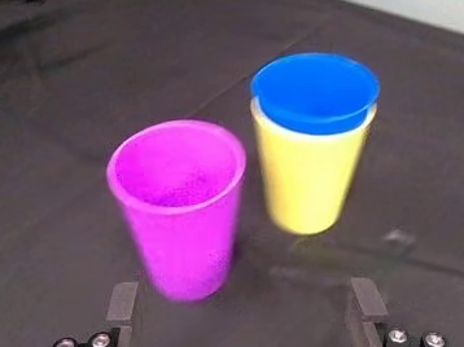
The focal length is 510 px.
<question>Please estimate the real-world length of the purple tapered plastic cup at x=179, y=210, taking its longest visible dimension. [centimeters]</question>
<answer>I'd guess 9.1 centimeters.</answer>
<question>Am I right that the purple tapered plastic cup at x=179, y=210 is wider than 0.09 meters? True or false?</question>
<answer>False</answer>
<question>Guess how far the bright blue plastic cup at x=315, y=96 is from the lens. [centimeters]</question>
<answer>Somewhere near 30.3 centimeters.</answer>
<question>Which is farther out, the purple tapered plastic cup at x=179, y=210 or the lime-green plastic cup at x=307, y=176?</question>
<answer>The lime-green plastic cup, it's more distant.</answer>
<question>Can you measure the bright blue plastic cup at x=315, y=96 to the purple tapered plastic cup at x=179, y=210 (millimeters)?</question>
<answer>approx 125 millimeters</answer>
